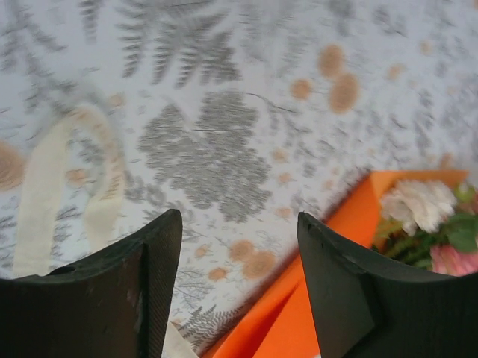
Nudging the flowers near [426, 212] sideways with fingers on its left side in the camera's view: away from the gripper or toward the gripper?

Away from the gripper.

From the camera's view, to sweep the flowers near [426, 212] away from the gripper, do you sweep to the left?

No.

